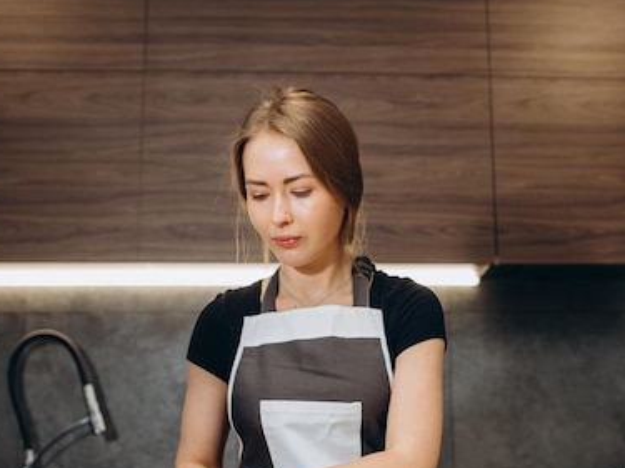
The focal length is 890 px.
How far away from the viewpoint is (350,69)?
243 centimetres

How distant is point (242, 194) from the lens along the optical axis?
5.43 feet

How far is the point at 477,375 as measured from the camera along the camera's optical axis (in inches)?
100

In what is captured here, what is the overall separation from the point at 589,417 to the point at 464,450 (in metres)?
0.38

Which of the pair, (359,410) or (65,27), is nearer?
(359,410)

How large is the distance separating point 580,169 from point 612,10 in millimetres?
482

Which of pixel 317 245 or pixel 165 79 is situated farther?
pixel 165 79

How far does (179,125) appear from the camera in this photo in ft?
7.86

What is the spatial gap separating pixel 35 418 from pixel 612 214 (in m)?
1.68

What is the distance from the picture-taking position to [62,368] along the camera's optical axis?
2553 mm

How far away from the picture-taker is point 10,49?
2.44 m

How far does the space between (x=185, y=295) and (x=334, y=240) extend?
1.09 m

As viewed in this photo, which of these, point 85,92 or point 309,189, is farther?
point 85,92

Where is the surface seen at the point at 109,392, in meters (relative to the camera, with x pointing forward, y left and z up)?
(2.54, 0.57, -0.45)

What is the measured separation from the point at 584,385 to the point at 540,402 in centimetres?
14

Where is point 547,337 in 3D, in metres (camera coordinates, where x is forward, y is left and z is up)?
(2.57, -0.69, -0.30)

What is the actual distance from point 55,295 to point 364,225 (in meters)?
0.95

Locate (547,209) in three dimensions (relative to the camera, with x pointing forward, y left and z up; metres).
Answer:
(2.34, -0.62, 0.07)

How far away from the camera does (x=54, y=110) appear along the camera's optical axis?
240 centimetres

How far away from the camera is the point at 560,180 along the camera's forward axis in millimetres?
2360

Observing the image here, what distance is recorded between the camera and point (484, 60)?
2.44 metres
